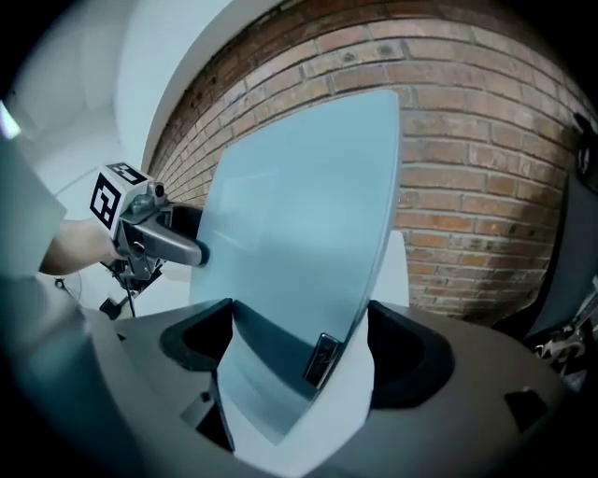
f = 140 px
* **estimated depth of pixel (219, 288):** 0.125 m.
* **estimated depth of pixel (338, 115):** 0.085 m.
* **estimated depth of pixel (194, 165):** 0.625 m.
* **estimated depth of pixel (359, 312):** 0.063 m.
* **estimated depth of pixel (254, 246):** 0.106 m.
* **estimated depth of pixel (268, 350):** 0.087 m.
* **pixel (345, 272) z distance from camera:** 0.070 m.
